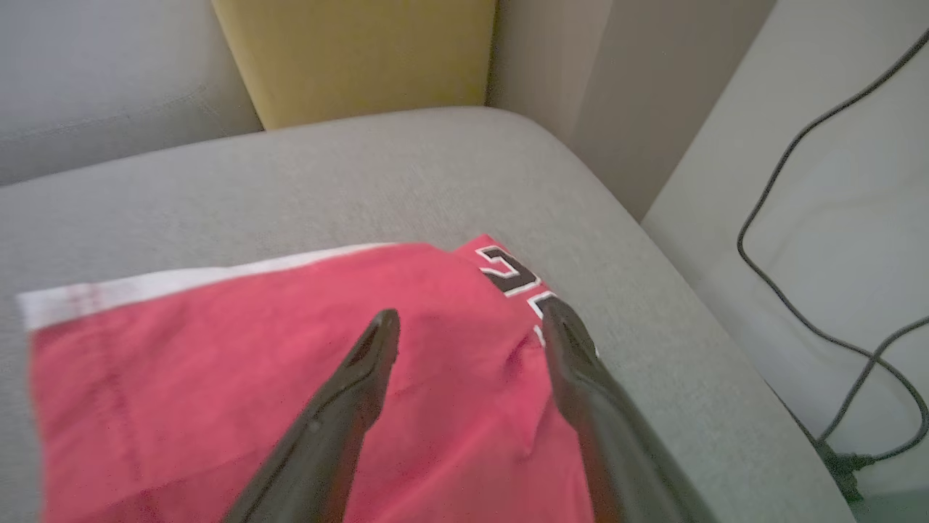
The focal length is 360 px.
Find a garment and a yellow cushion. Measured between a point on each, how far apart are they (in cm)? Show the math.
Garment: pixel (146, 394), depth ≈ 17.5 cm
Yellow cushion: pixel (340, 59), depth ≈ 38.6 cm
Difference in the image plane ≈ 30.7 cm
Depth difference = 38.6 - 17.5 = 21.1 cm
Straight-line distance = sqrt(difference in the image plane^2 + depth difference^2) = sqrt(30.7^2 + 21.1^2) = 37.3 cm
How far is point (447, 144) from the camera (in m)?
0.34
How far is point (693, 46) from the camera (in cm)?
37.9
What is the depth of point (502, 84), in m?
0.49
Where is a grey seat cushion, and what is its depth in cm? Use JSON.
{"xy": [437, 175], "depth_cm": 31.0}
